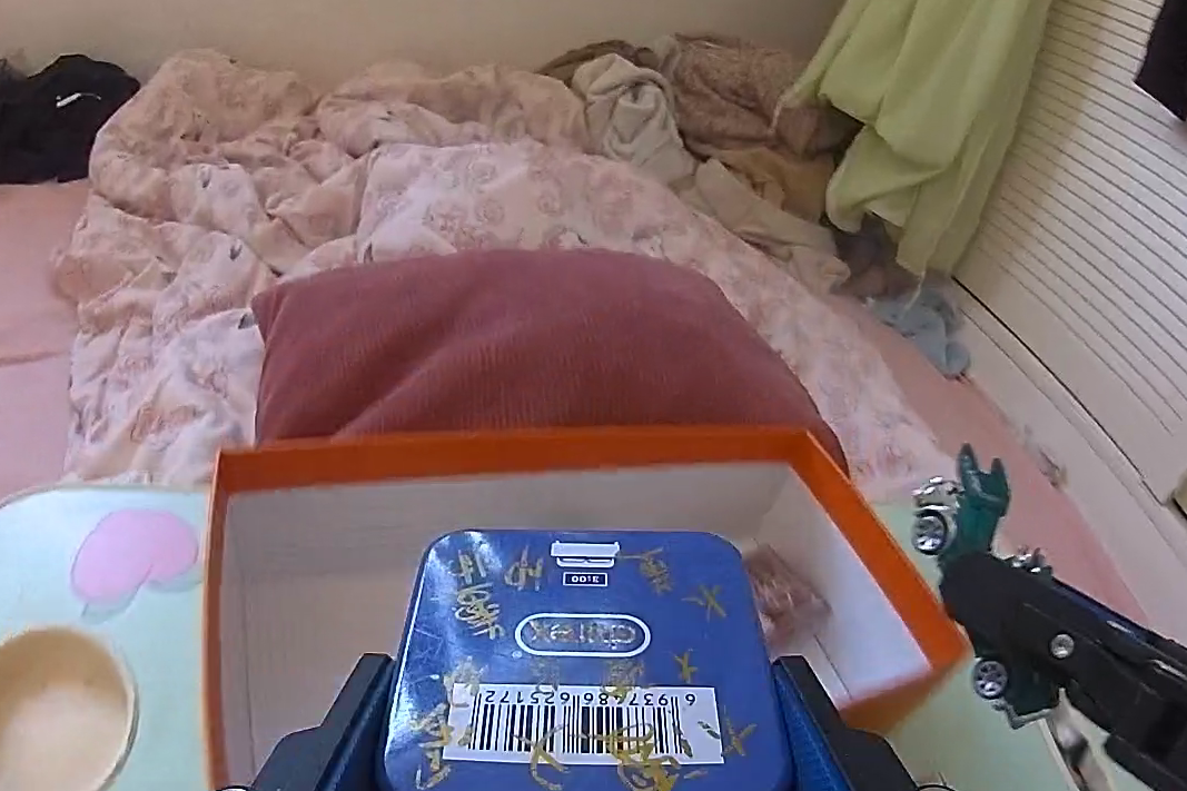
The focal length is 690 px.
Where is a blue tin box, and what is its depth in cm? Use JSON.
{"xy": [583, 672], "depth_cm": 10.2}
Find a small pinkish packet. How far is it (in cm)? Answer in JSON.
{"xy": [787, 599], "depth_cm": 27.3}
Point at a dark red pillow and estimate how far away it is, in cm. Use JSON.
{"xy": [516, 339], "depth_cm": 34.6}
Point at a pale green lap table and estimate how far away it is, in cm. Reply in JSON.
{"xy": [26, 595], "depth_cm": 20.6}
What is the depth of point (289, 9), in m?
0.885
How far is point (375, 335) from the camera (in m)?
0.363
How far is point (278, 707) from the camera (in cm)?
20.5
